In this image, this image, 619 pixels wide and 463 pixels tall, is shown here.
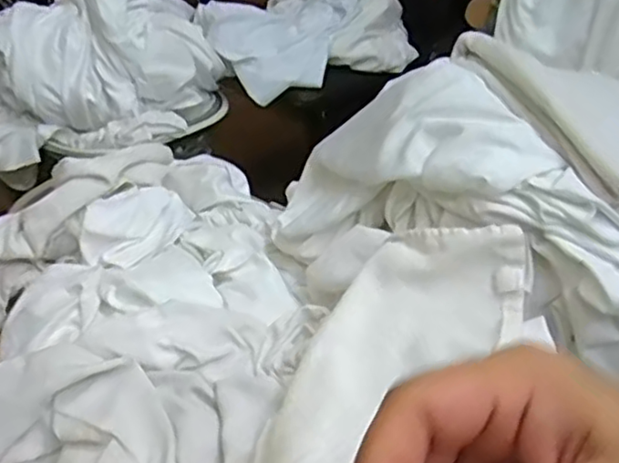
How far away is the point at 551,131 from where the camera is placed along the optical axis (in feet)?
2.11

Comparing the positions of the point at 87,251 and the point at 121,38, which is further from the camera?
the point at 121,38

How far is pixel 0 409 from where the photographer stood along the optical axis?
0.65 m

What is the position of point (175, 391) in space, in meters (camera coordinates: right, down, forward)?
(-0.131, 0.156, 0.655)

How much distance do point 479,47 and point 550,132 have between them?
0.559ft

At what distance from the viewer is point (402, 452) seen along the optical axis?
7.26 inches

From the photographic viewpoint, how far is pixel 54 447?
0.65m

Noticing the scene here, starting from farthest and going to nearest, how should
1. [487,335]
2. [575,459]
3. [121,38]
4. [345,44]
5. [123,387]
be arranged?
[345,44] > [121,38] > [123,387] > [487,335] > [575,459]

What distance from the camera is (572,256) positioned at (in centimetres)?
58.2

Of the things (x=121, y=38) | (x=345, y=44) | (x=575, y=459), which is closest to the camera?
(x=575, y=459)

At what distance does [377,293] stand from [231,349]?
184 millimetres

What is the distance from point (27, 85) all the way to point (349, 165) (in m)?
0.59

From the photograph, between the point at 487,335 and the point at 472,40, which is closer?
the point at 487,335

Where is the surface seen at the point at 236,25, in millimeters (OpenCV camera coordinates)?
(-136, -386, 1223)

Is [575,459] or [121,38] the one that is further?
[121,38]

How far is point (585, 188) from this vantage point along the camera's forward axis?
60.1 cm

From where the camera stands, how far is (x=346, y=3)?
4.126 feet

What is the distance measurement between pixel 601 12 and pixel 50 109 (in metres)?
0.86

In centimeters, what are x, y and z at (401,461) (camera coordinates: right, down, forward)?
(2.6, 6.4, 18.4)

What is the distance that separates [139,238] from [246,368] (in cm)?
25.3

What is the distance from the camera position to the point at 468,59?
30.55 inches

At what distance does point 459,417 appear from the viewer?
0.19 meters

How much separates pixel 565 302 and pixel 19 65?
89.6cm
